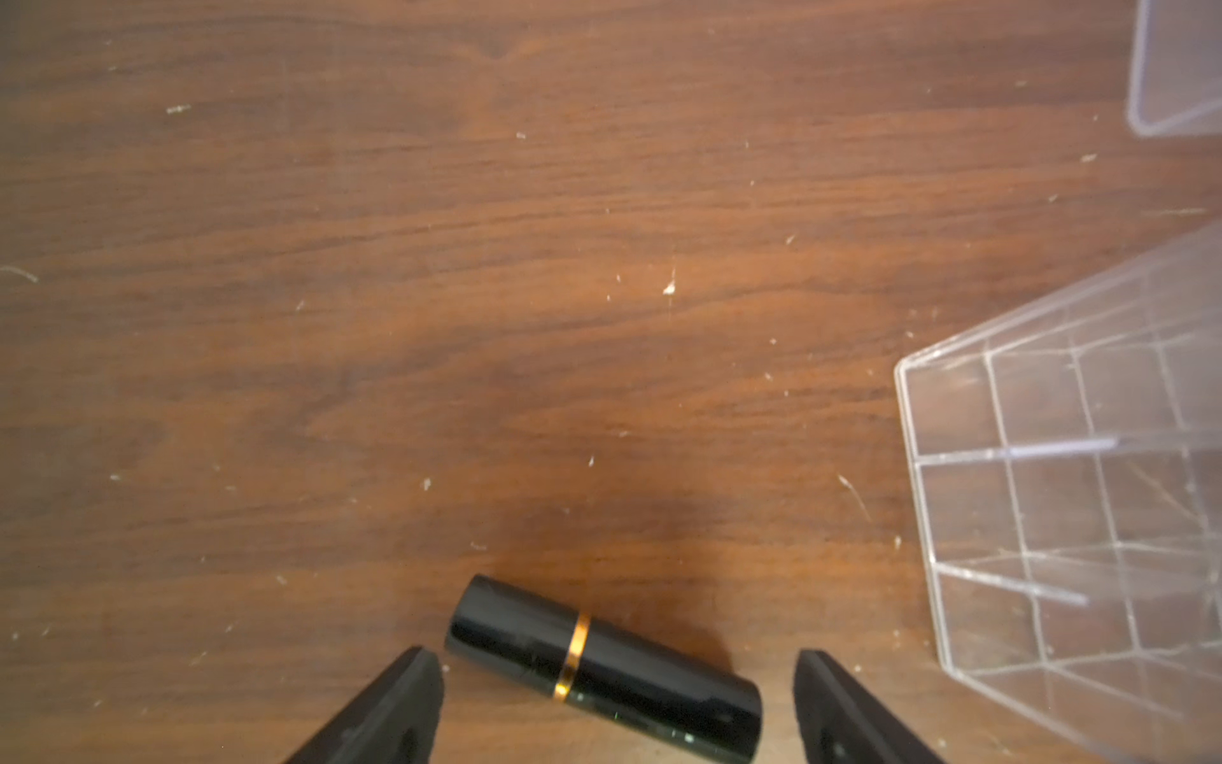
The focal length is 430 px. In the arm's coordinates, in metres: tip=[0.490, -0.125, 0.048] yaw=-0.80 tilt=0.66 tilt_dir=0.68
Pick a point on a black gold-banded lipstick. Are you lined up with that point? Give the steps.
Black gold-banded lipstick: at (608, 672)
Where the gripper would land if it went straight down: (608, 637)
Offset right in the picture ≈ -0.001 m
Offset up in the picture ≈ -0.008 m
Picture right, in the arm's axes = (cos(yaw), sin(yaw)) = (cos(-0.80), sin(-0.80)) = (0.697, -0.717)
Picture up, in the arm's axes = (-sin(yaw), cos(yaw)) = (0.717, 0.697)
Move = offset right × picture right + offset up × picture up = -0.001 × (0.697, -0.717) + (-0.008) × (0.717, 0.697) = (-0.006, -0.005) m
Goal = tip + move = (0.490, -0.125) + (-0.006, -0.005) = (0.484, -0.130) m
Distance to move = √((-0.006)² + (-0.005)²) = 0.008 m
Lined up (within 0.02 m)? 0.008 < 0.02, so yes
